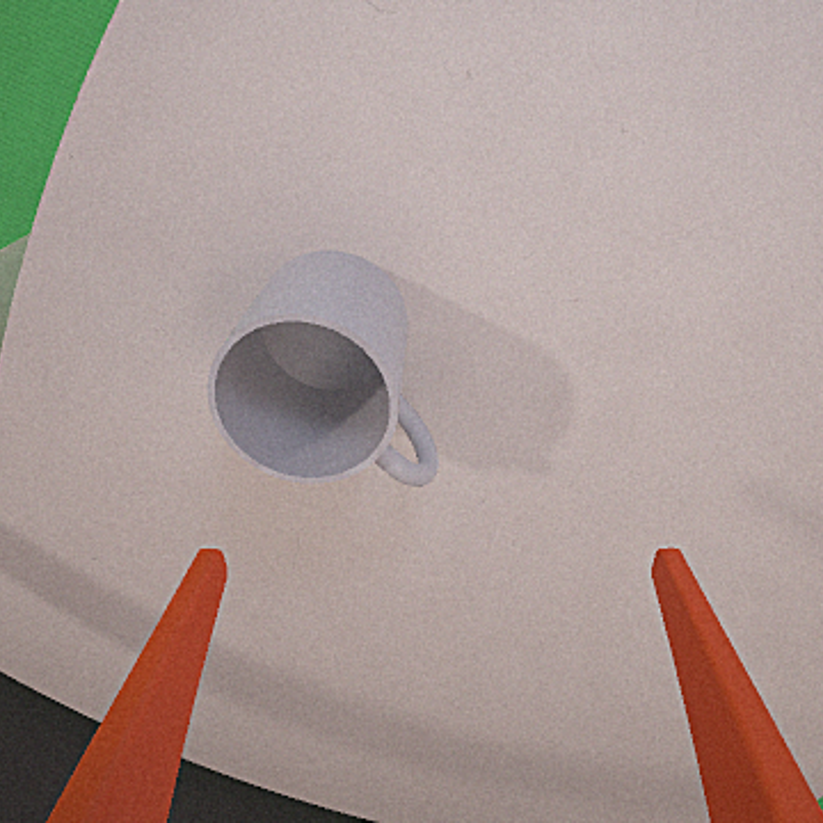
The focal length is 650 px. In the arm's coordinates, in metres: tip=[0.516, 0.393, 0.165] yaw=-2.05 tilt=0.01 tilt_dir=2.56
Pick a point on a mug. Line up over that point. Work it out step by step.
Mug: at (318, 376)
Where the gripper would land: (441, 271)
Error right in the image ≈ -0.061 m
Error up in the image ≈ -0.052 m
Image right, in the arm's axes = (cos(yaw), sin(yaw)) = (cos(-2.05), sin(-2.05)) = (-0.461, -0.887)
Image up, in the arm's axes = (-sin(yaw), cos(yaw)) = (0.887, -0.461)
Move = error right × image right + error up × image up = -0.061 × (-0.461, -0.887) + (-0.052) × (0.887, -0.461) = (-0.018, 0.078) m
Target = tip + move = (0.516, 0.393) + (-0.018, 0.078) = (0.498, 0.471) m
Length of the move = √((-0.018)² + 0.078²) = 0.080 m
Lined up before the move (within 0.02 m)? 0.080 ≥ 0.02, so no
